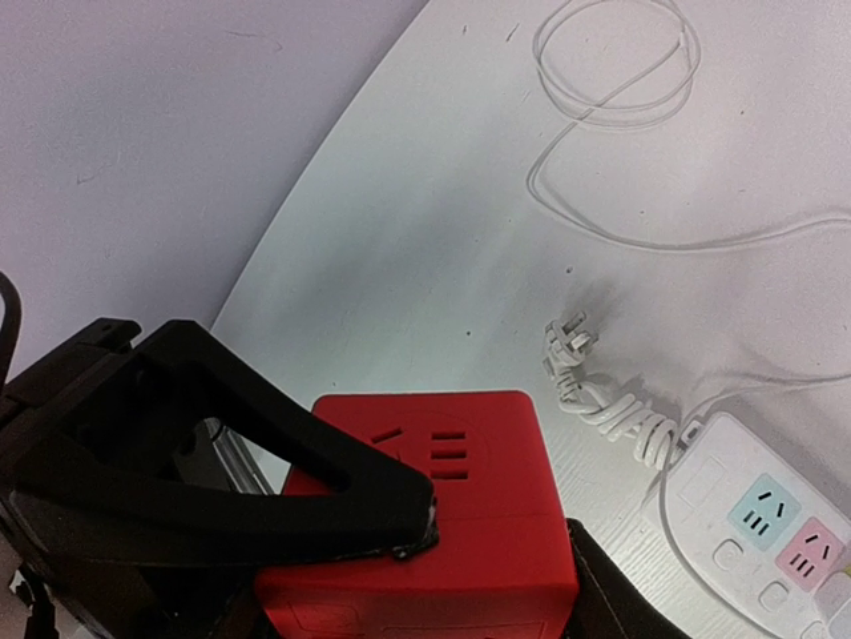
Euclidean distance to the red adapter from fingertips (inches) ... 1.2
